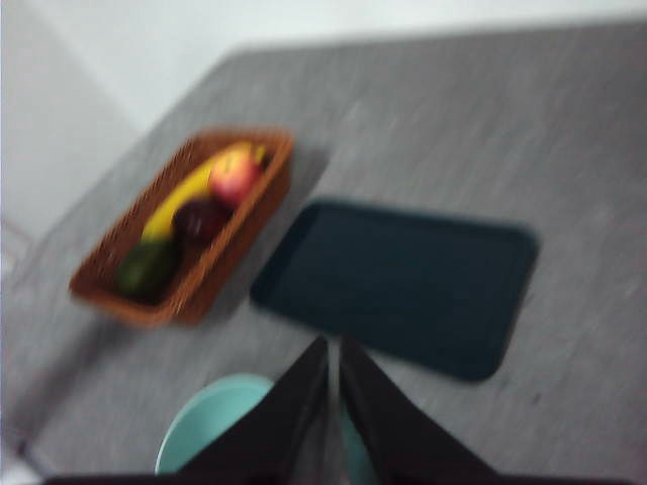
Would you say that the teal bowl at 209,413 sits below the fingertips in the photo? yes
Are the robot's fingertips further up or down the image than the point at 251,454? up
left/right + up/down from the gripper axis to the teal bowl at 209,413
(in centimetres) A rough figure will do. 10 left, 20 down
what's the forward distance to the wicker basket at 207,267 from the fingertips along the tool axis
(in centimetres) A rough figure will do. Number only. 33
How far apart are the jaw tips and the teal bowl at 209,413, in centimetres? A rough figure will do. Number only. 30
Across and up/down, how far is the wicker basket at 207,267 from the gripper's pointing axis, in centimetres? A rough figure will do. 13 left, 12 down
